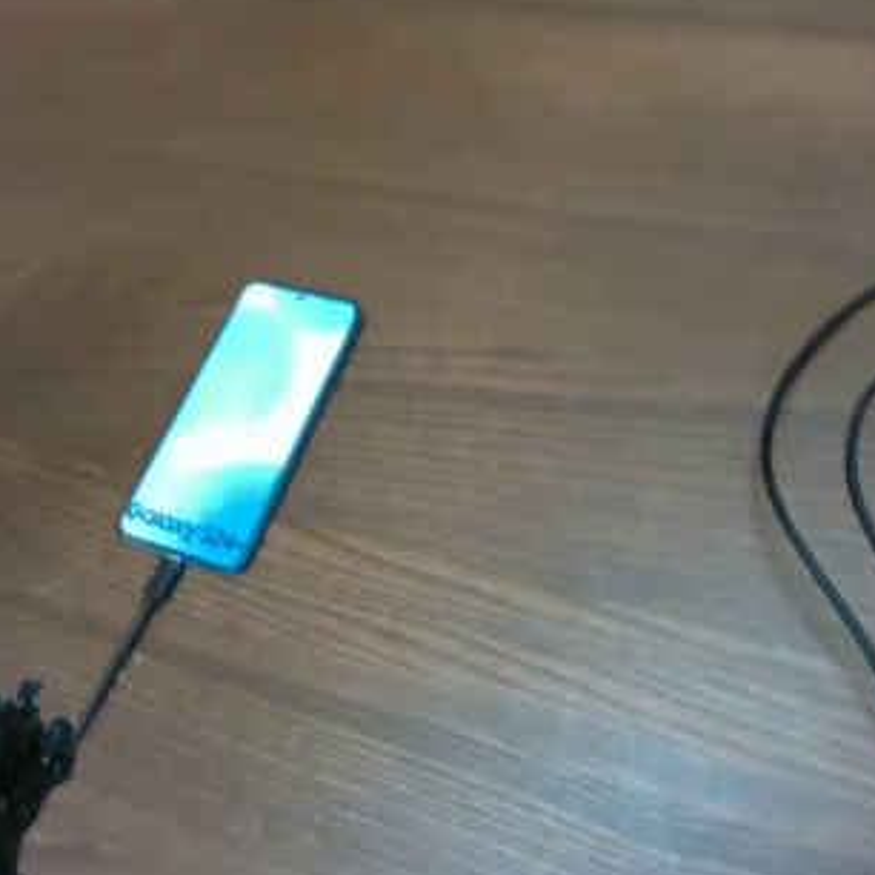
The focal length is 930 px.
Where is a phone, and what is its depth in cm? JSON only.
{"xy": [215, 478], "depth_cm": 47.0}
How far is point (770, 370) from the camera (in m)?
0.460
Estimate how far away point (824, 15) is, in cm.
55.5
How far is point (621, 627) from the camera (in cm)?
41.2
